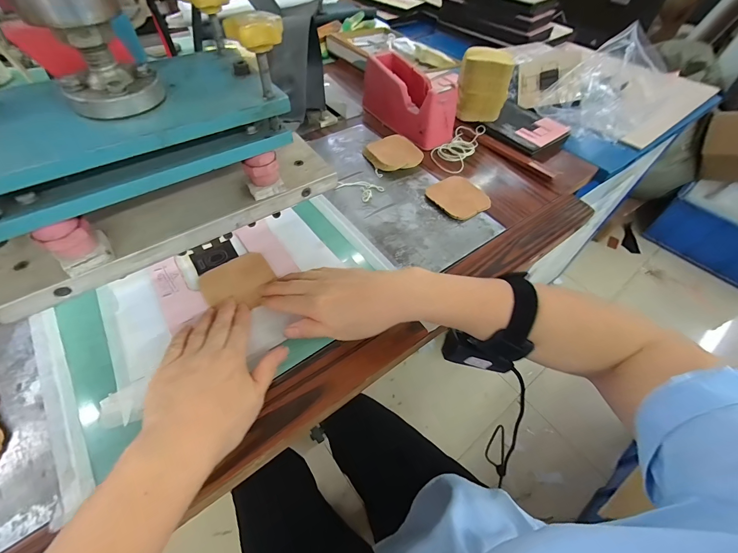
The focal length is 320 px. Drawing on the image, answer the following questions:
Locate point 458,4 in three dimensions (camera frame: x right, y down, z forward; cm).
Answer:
(23.8, -72.5, 84.7)

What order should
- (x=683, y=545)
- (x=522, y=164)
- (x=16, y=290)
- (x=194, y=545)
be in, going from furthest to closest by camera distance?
(x=194, y=545)
(x=522, y=164)
(x=16, y=290)
(x=683, y=545)

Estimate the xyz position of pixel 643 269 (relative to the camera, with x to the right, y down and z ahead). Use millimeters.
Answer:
(1303, -34, 1512)

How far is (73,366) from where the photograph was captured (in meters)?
0.32

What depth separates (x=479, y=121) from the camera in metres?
0.58

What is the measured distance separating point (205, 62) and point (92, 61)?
94mm

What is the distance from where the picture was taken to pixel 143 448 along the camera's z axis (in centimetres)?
20.2

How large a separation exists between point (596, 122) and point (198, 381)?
2.359 feet

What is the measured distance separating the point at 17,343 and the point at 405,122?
1.956ft

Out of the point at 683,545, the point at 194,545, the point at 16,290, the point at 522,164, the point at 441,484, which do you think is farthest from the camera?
the point at 194,545

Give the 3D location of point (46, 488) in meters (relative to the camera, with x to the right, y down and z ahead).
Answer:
(-0.261, 0.171, 0.258)

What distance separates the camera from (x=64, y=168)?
200 mm

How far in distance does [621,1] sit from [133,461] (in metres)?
2.16

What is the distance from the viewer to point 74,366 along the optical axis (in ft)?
1.04

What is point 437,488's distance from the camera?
466 mm

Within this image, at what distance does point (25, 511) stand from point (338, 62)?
89.1 cm

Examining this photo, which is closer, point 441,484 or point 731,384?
point 731,384

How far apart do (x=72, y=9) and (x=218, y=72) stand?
0.324 feet

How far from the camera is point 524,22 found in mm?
742

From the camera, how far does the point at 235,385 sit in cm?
26.3

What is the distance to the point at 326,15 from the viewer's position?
0.81m

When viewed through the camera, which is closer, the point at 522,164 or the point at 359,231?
the point at 359,231
